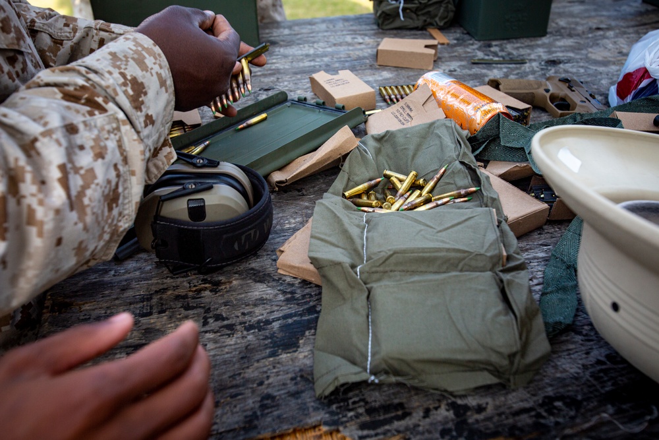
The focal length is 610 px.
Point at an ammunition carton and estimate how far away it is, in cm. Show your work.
Pixel: (406, 112)
Endpoints: (366, 127), (435, 101)
Apparent size = sqrt((435 - 366)^2 + (127 - 101)^2) = 74 px
Physical size ≈ 12.1 cm
Depth = focal length * physical size / apparent size = 610 * 12.1 / 74 = 99.7 cm
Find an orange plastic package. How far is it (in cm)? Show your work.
Pixel: (462, 101)
Endpoints: (420, 77), (511, 119)
Apparent size = sqrt((511 - 420)^2 + (119 - 77)^2) = 100 px
Physical size ≈ 16.0 cm
Depth = focal length * physical size / apparent size = 610 * 16.0 / 100 = 97.6 cm
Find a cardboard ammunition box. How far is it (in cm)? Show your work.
Pixel: (343, 90)
Endpoints: (309, 80), (374, 99)
Apparent size = sqrt((374 - 309)^2 + (99 - 80)^2) = 68 px
Physical size ≈ 12.1 cm
Depth = focal length * physical size / apparent size = 610 * 12.1 / 68 = 108.5 cm
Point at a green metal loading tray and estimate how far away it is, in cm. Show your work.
Pixel: (271, 132)
Endpoints: (175, 148), (365, 115)
Apparent size = sqrt((365 - 175)^2 + (148 - 115)^2) = 193 px
Physical size ≈ 30.2 cm
Depth = focal length * physical size / apparent size = 610 * 30.2 / 193 = 95.5 cm
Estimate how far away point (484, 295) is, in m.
0.64
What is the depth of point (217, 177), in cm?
73.6
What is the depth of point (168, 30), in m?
0.69
